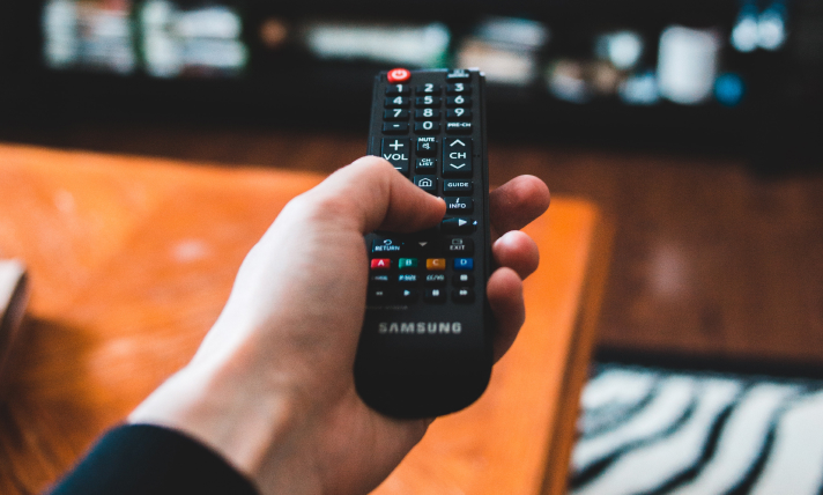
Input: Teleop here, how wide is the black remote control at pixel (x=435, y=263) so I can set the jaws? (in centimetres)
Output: Roughly 5 cm.
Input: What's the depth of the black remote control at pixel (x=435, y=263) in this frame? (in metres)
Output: Roughly 0.37 m.
